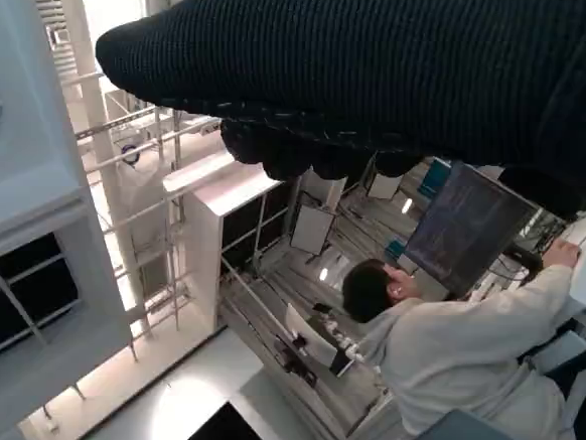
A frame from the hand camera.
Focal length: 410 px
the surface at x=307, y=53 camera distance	63 millimeters.
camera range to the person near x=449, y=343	952 millimeters.
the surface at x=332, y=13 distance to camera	61 millimeters.
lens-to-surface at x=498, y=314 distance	906 millimeters.
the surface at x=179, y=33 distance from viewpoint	73 millimeters.
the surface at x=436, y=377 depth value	995 millimeters.
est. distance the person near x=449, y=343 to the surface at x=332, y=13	1014 millimeters.
